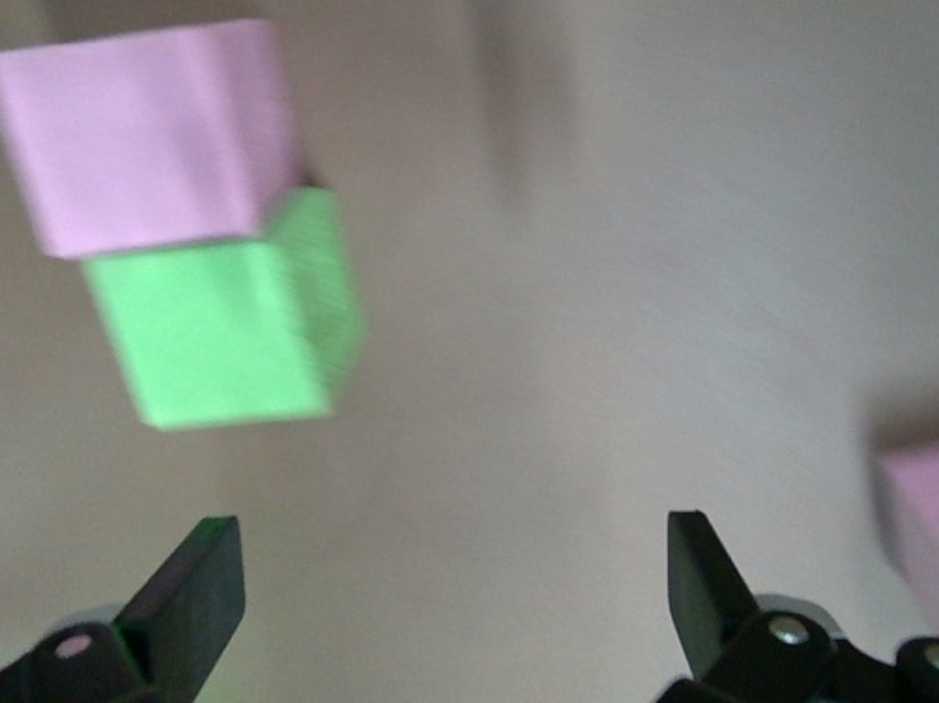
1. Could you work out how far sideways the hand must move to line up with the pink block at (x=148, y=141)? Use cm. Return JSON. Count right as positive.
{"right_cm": -9.0}
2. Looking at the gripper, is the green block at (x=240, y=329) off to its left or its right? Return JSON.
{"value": "left"}
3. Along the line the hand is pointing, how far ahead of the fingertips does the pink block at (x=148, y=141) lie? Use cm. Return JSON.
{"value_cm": 5.3}
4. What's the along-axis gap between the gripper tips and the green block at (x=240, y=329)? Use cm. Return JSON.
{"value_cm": 6.3}
